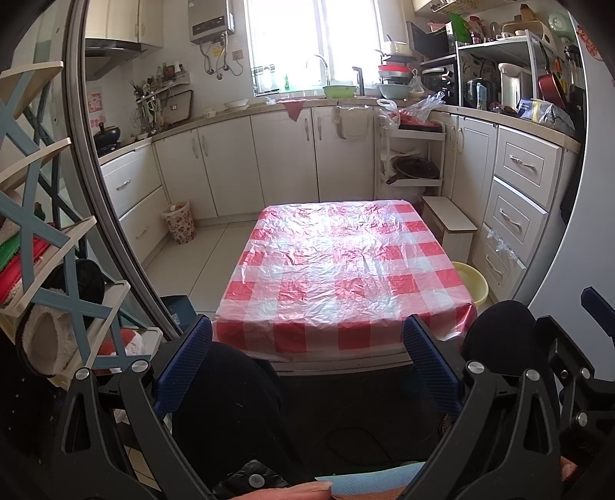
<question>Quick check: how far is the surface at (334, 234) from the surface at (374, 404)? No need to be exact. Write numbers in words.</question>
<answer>fifty-four centimetres</answer>
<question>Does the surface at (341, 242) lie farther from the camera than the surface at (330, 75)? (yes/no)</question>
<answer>no</answer>
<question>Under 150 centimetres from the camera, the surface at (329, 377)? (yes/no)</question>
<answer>yes</answer>
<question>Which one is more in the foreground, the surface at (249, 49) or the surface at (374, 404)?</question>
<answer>the surface at (374, 404)</answer>
